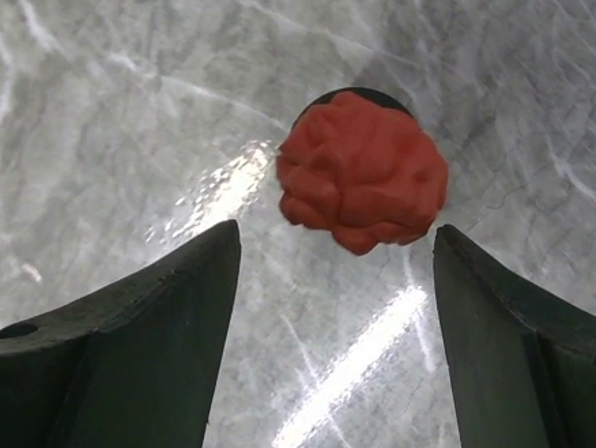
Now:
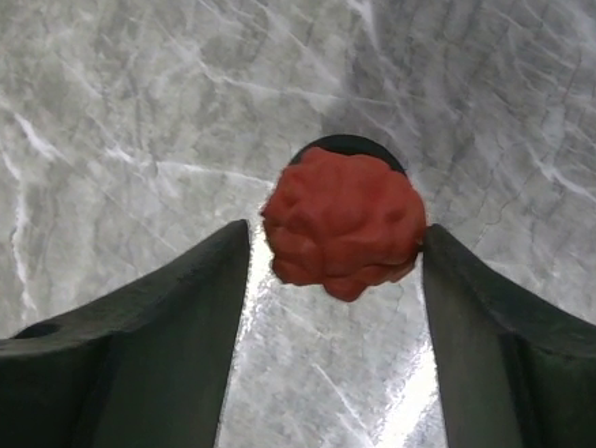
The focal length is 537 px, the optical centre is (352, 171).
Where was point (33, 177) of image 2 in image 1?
[25, 66]
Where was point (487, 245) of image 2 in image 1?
[484, 229]
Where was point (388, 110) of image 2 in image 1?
[415, 72]
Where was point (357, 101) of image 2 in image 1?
[385, 55]
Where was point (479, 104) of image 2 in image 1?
[508, 84]
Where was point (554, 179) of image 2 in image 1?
[565, 175]
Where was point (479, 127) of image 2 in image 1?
[503, 108]
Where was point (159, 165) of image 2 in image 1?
[164, 80]
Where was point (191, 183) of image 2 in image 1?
[194, 105]
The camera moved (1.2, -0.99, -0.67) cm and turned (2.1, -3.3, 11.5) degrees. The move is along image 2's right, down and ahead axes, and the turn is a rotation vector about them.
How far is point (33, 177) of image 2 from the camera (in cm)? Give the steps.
In image 1: (25, 66)
Lens distortion: small
With the camera's turn undone = (25, 66) rotated by (-2.1, 3.3, -11.5) degrees = (55, 151)
Disparity in y = 151 - 177 = -26 px
Pixels from centre = 151 - 171 = -20 px
Depth = (focal length × move down - pixels from centre × move ahead) / disparity = (537 × (-0.99) - (-20) × (-0.67)) / (-26) = (-531.63 - 13.4) / (-26) = -545.03 / (-26) = 21.0 cm
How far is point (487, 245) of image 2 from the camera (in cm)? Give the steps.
In image 1: (484, 229)
Lens distortion: small
With the camera's turn undone = (484, 229) rotated by (-2.1, 3.3, -11.5) degrees = (529, 219)
Disparity in x = 529 - 487 = 42 px
Pixels from centre = 529 - 352 = 177 px
Depth = (focal length × move right - pixels from centre × move ahead) / disparity = (537 × 1.2 - 177 × (-0.67)) / 42 = (644.4 - (-118.59)) / 42 = 762.99 / 42 = 18.2 cm
